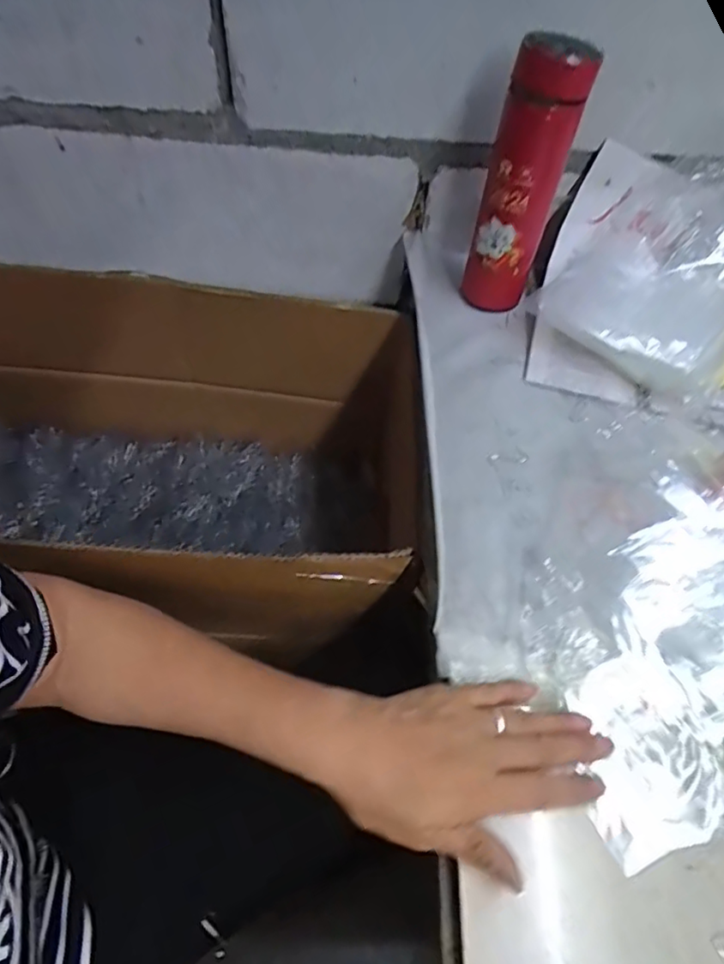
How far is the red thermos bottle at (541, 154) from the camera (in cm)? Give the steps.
Endpoints: (566, 36), (475, 309)
Actual size ≈ 26.8 cm
Size in pixels = √((566 − 475)² + (309 − 36)²) = 288 px
Focal length ≈ 580 px
Depth = focal length × actual size ÷ size in pixels = 580 × 26.8 ÷ 288 = 54.0 cm
